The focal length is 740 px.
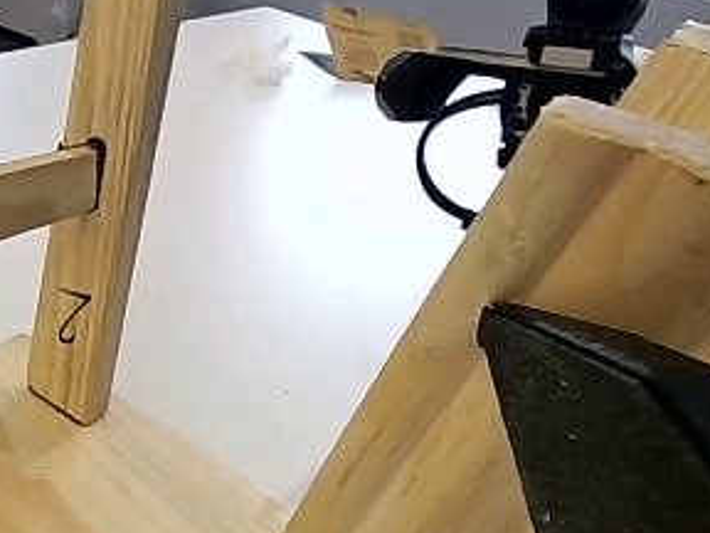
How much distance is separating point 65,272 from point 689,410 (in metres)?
0.259

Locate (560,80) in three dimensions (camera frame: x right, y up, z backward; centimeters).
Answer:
(8.2, 7.7, -32.9)

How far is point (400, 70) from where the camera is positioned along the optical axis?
1.034ft

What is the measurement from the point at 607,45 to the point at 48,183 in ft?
0.750

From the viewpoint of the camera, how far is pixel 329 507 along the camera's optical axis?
0.150 metres

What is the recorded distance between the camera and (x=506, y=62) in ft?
1.104

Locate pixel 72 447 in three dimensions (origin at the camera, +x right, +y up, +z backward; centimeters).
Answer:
(-12.0, -7.8, -30.5)

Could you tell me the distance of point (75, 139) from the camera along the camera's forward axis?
261mm

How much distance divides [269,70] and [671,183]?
3.214ft

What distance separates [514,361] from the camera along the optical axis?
93 mm

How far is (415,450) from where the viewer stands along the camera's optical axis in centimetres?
12.3

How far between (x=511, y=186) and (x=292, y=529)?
9.4 cm

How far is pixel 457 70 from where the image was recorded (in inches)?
13.01

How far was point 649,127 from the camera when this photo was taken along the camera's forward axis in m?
0.098

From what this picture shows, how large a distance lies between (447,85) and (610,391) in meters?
0.268

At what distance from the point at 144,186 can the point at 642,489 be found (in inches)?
9.11

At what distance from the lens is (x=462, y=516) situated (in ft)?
0.402

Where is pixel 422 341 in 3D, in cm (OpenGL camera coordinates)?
(1.0, -1.1, -11.6)
